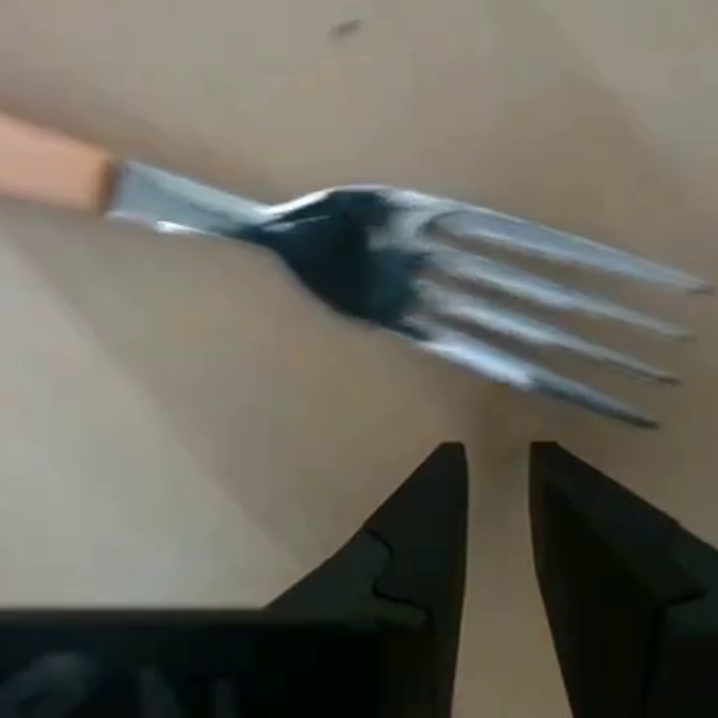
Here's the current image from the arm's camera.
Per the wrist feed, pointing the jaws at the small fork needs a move up.
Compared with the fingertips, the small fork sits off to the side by 1.0 in to the left.
